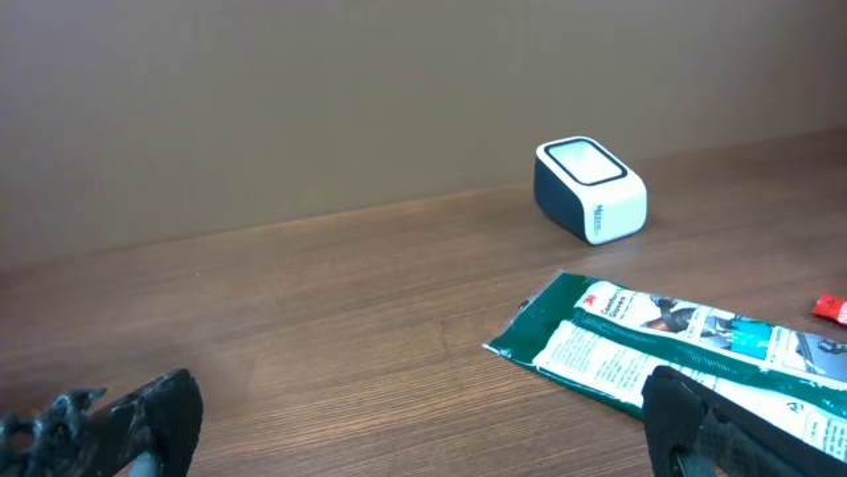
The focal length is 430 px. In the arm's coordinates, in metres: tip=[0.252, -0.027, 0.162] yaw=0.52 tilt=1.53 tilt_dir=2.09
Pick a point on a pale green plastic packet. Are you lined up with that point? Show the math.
Pale green plastic packet: at (592, 331)
Where the gripper would land, going straight down: below the picture
Gap right in the picture ≈ 0.121 m
Gap up in the picture ≈ 0.205 m
Picture right, in the arm's axes = (cos(yaw), sin(yaw)) = (cos(0.52), sin(0.52)) = (0.868, 0.497)
Picture up, in the arm's axes = (-sin(yaw), cos(yaw)) = (-0.497, 0.868)
Move = gap right * picture right + gap up * picture up = 0.121 * (0.868, 0.497) + 0.205 * (-0.497, 0.868) = (0.003, 0.238) m
New position = tip + move = (0.252, -0.027) + (0.003, 0.238) = (0.255, 0.211) m
Distance to move = sqrt(0.003^2 + 0.238^2) = 0.238 m
Lined up (within 0.02 m)? 0.238 >= 0.02, so no
